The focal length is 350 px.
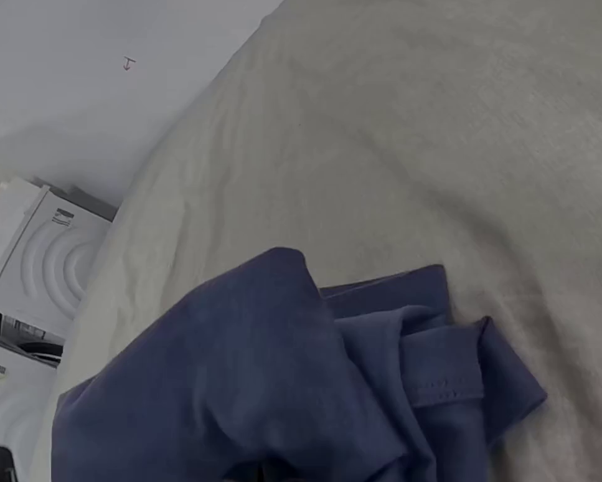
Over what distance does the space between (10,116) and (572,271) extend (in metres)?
1.62

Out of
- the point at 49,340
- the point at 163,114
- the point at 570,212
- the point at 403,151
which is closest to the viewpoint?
the point at 570,212

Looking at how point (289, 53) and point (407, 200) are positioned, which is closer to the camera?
point (407, 200)

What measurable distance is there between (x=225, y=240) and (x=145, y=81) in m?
1.07

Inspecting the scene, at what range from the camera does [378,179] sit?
157 mm

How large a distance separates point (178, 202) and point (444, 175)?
13.91 inches

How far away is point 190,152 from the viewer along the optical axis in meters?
0.52

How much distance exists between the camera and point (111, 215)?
1.48 meters

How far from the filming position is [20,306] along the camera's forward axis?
880 mm

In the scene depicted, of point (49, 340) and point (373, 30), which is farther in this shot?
point (49, 340)

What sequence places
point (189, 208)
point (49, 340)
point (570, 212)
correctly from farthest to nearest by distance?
1. point (49, 340)
2. point (189, 208)
3. point (570, 212)

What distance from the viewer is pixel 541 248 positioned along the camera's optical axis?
88 millimetres

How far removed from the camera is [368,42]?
0.767 ft

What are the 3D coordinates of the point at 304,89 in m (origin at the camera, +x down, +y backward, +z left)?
(-0.125, -0.278, -0.004)

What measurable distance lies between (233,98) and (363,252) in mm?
405

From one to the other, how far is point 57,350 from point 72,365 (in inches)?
19.74

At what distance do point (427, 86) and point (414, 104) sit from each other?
13 mm

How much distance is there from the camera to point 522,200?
9.9 centimetres

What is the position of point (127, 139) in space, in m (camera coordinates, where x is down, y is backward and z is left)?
(-0.406, -1.205, 0.635)

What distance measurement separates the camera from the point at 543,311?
79mm

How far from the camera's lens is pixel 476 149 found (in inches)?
4.81

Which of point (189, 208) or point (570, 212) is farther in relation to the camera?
point (189, 208)

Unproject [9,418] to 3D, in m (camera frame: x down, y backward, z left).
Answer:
(0.462, -0.671, 0.821)
